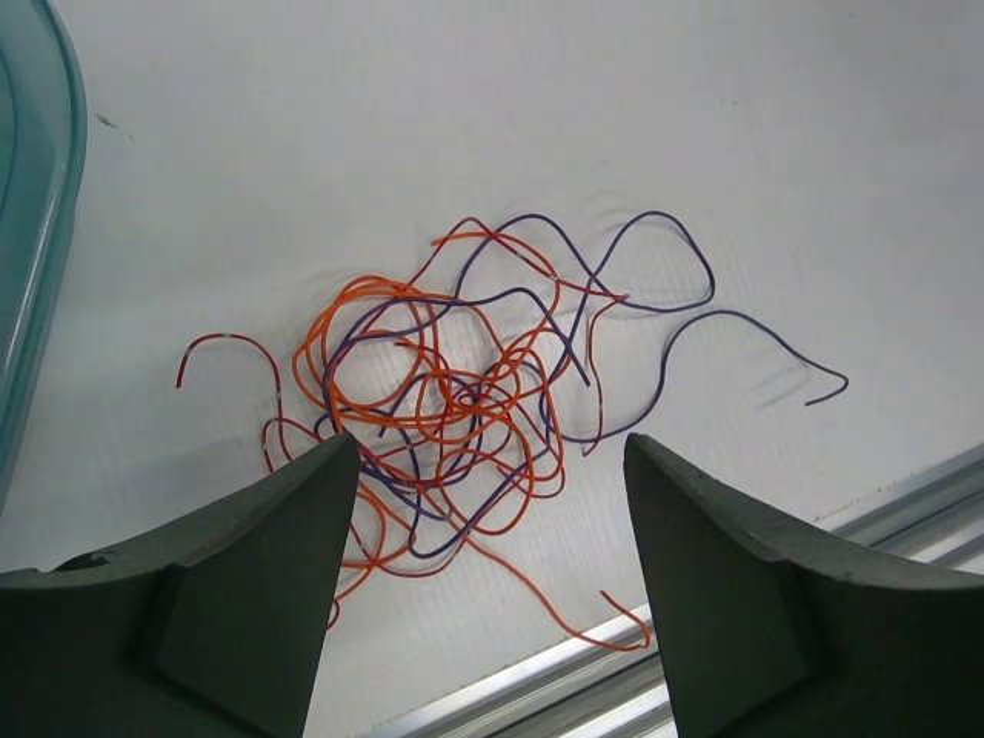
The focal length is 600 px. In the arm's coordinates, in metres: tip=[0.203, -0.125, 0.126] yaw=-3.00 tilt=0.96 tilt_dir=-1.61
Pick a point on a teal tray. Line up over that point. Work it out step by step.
Teal tray: pixel (42, 96)
Spot straight below the gripper: (402, 442)
Gap right in the picture ≈ -0.107 m
Gap up in the picture ≈ 0.096 m
Picture right, in the arm's axes = (cos(yaw), sin(yaw)) = (cos(-3.00), sin(-3.00)) = (-0.990, -0.141)
Picture up, in the arm's axes = (-sin(yaw), cos(yaw)) = (0.141, -0.990)
Move = gap right · picture right + gap up · picture up = -0.107 · (-0.990, -0.141) + 0.096 · (0.141, -0.990) = (0.119, -0.080) m
New position = tip + move = (0.203, -0.125) + (0.119, -0.080) = (0.322, -0.205) m
Length of the move = √(0.119² + (-0.080)²) = 0.143 m
Lined up before moving (within 0.02 m)? 0.143 ≥ 0.02, so no
